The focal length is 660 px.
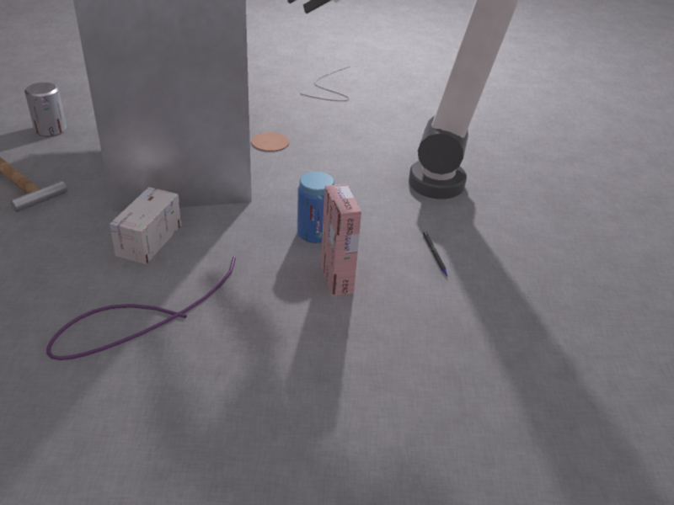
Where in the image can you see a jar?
(312, 205)

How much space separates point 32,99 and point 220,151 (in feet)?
1.760

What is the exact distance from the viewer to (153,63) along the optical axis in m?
1.193

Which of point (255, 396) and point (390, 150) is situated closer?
point (255, 396)

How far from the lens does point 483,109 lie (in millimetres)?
1848

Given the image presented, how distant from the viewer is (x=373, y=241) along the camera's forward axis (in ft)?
4.366

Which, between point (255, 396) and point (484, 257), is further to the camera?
point (484, 257)

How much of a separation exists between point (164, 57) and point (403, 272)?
1.939ft

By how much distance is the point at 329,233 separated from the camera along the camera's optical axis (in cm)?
115.6

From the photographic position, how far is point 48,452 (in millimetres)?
907

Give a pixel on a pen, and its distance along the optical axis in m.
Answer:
(435, 252), 1.298 m

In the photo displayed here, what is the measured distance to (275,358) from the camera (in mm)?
1067

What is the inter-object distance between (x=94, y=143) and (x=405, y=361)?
37.90 inches

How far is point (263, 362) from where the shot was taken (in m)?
1.059

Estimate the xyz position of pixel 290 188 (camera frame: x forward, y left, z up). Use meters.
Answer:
(1.473, 0.104, 0.144)

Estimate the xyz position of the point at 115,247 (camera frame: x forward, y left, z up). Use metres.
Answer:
(1.234, 0.416, 0.010)

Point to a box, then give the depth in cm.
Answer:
(339, 238), 111.6 cm

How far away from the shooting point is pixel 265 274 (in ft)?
4.040

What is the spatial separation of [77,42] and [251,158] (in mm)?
909

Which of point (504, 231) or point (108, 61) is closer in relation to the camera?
point (108, 61)
